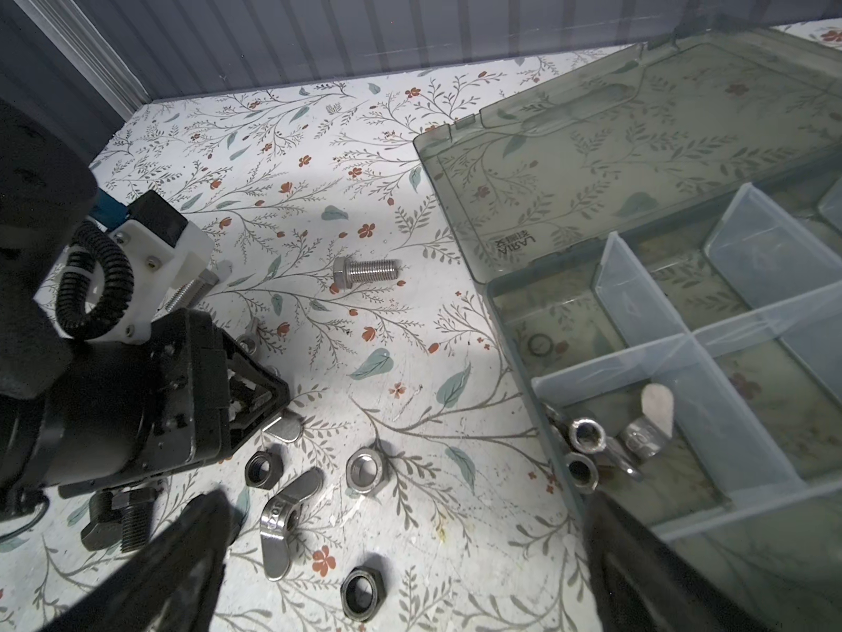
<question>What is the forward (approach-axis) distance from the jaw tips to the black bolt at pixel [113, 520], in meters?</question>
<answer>0.090 m.</answer>
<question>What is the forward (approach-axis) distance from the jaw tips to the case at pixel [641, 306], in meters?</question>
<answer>0.105 m.</answer>
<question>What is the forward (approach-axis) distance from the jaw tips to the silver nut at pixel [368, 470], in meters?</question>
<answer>0.093 m.</answer>
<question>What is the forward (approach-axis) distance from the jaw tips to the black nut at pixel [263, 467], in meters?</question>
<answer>0.110 m.</answer>
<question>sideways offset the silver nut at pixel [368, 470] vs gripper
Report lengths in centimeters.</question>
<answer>2.2 cm left.</answer>
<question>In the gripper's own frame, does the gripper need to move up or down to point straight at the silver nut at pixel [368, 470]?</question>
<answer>Down.</answer>
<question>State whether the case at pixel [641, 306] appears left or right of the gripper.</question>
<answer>Right.</answer>
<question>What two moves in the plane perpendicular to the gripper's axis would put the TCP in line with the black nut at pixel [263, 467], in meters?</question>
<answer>0.095 m left; 0.113 m down.</answer>
